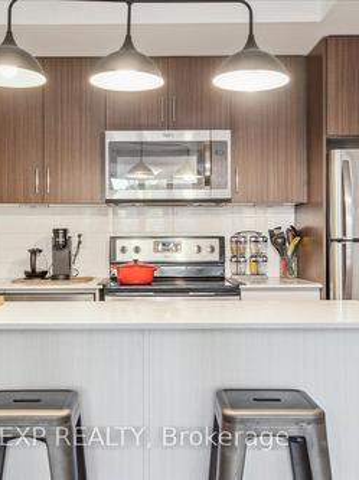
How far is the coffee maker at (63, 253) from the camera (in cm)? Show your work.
Opposite edges: (61, 227), (61, 279)
Physical span: about 34.5 cm
Span in pixels = 279 - 227 = 52 px
Focal length: about 540 px
Depth = focal length * physical span / span in pixels = 540 * 34.5 / 52 = 358.3 cm
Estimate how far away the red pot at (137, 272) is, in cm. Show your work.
Opposite edges: (113, 269), (157, 269)
Physical span: about 26.6 cm
Span in pixels = 157 - 113 = 44 px
Depth = focal length * physical span / span in pixels = 540 * 26.6 / 44 = 326.5 cm
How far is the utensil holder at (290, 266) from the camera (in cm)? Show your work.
Opposite edges: (294, 254), (294, 277)
Physical span: about 15.7 cm
Span in pixels = 277 - 254 = 23 px
Depth = focal length * physical span / span in pixels = 540 * 15.7 / 23 = 368.6 cm
